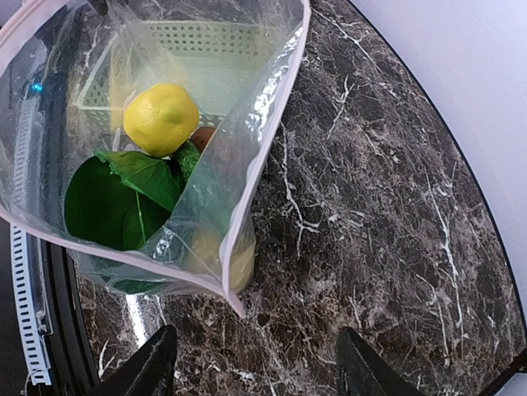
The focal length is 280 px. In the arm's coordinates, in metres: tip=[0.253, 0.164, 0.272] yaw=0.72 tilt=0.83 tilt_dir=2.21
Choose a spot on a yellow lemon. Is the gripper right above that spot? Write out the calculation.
Yellow lemon: pixel (161, 117)
Where the gripper would land: (239, 315)
Error right in the image ≈ -0.068 m
Error up in the image ≈ 0.148 m
Image right, in the arm's axes = (cos(yaw), sin(yaw)) = (cos(0.72), sin(0.72)) = (0.752, 0.659)
Image up, in the arm's axes = (-sin(yaw), cos(yaw)) = (-0.659, 0.752)
Move = error right × image right + error up × image up = -0.068 × (0.752, 0.659) + 0.148 × (-0.659, 0.752) = (-0.149, 0.066) m
Goal = tip + move = (0.253, 0.164) + (-0.149, 0.066) = (0.104, 0.230) m
Distance to move = √((-0.149)² + 0.066²) = 0.163 m
Lined up (within 0.02 m)? 0.163 ≥ 0.02, so no
